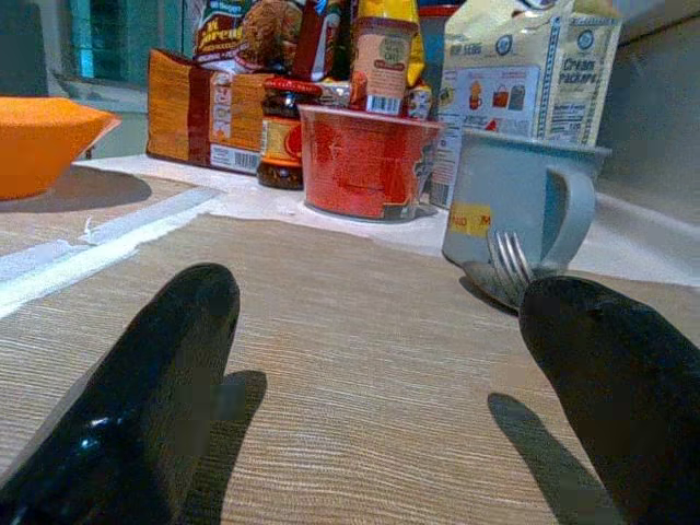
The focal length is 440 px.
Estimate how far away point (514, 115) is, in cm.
36.5
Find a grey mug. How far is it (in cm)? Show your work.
Pixel: (522, 208)
Endpoints: (454, 194), (593, 214)
Size in the image = √((593 − 454)² + (214 − 194)²) = 140 px
Actual size ≈ 7.8 cm
Depth = focal length × actual size ÷ size in the image = 440 × 7.8 ÷ 140 = 24.5 cm
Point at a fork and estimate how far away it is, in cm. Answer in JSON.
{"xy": [509, 269], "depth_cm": 22.1}
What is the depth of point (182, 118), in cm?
50.0
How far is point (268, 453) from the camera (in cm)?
10.5
